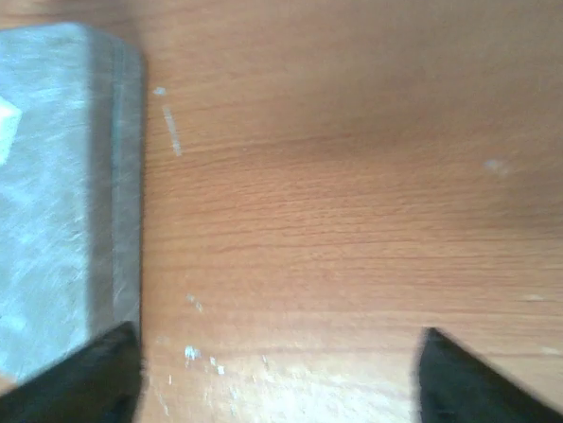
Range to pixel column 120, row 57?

Around 6.1 inches.

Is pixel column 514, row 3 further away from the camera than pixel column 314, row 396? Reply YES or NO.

NO

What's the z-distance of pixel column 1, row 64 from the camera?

Its depth is about 6.1 inches.

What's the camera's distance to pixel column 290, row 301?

The camera is 6.2 inches from pixel column 290, row 301.

